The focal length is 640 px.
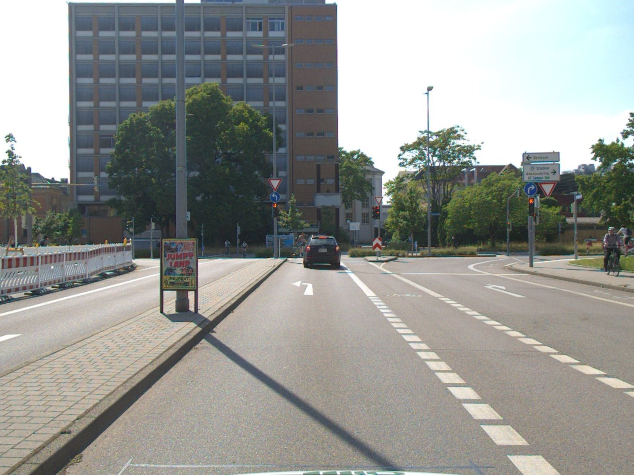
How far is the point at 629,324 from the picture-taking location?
11.6 meters

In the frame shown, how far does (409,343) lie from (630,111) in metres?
72.8

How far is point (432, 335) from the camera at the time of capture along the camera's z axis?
10067mm

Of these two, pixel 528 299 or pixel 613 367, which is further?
pixel 528 299

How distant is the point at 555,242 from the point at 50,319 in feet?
213

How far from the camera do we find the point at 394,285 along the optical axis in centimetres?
1983

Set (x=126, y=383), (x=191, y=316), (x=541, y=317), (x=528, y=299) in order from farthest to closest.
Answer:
(x=528, y=299)
(x=541, y=317)
(x=191, y=316)
(x=126, y=383)

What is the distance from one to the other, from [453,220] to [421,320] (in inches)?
2349

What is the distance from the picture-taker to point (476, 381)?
6.94 m

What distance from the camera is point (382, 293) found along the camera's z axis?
17105mm

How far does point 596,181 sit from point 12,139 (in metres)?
62.7

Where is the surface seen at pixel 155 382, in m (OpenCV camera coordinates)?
(-1.64, 1.40, 6.52)

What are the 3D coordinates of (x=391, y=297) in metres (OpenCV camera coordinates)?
(1.85, 1.44, 15.91)

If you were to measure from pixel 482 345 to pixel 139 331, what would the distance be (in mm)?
4901

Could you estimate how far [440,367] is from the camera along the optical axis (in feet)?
25.1

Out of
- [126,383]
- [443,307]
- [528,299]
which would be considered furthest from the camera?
[528,299]

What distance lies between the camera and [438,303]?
48.3 ft

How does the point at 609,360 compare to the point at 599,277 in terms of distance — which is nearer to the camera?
the point at 609,360

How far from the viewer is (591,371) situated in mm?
7498

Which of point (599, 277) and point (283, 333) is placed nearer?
point (283, 333)

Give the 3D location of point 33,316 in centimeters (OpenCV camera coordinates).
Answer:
(-548, 145, 1239)

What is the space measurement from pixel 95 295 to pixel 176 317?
7.30 metres

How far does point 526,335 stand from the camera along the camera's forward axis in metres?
10.2
